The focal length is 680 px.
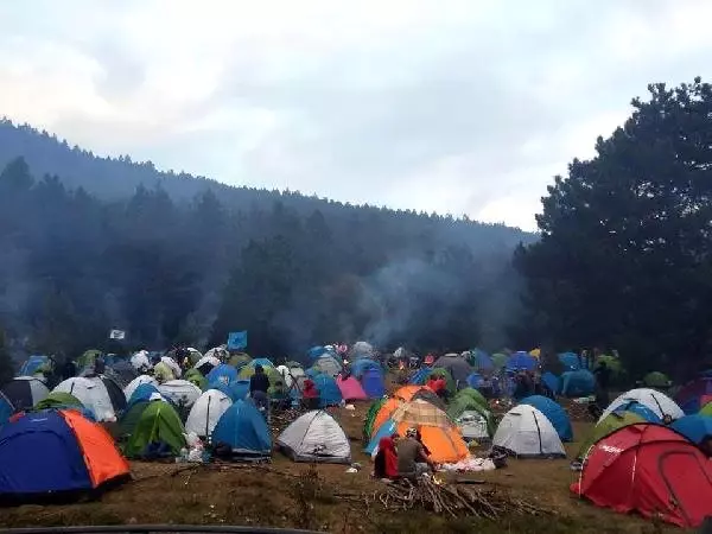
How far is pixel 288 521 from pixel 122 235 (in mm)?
59203

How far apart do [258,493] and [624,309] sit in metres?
20.2

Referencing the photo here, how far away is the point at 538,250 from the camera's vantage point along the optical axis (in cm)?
3247

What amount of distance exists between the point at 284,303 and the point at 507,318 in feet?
58.4

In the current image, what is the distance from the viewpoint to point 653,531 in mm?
9969

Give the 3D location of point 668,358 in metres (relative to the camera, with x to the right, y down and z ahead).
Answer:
(11.59, 3.41, 25.22)

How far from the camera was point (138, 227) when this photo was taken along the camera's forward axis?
225 feet

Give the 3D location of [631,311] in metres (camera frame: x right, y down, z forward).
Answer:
(10.65, 1.72, 26.28)

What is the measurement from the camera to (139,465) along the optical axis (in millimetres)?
13555

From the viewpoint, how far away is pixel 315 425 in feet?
49.3

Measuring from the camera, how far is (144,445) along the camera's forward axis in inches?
566

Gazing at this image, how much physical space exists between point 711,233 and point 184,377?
69.4ft

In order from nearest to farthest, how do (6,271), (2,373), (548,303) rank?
(2,373) → (548,303) → (6,271)

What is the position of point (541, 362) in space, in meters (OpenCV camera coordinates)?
(9.50, 4.89, 34.81)

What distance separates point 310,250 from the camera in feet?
213

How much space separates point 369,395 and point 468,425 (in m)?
10.2

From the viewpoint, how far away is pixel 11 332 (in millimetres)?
47156

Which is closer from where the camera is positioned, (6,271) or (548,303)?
(548,303)

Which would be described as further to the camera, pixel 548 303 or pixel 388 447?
pixel 548 303

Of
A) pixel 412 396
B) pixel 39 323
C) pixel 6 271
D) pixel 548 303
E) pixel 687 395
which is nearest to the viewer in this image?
pixel 412 396

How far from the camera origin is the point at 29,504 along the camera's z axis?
1048 centimetres

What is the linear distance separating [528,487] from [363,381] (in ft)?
51.5

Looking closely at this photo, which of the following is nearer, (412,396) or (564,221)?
(412,396)
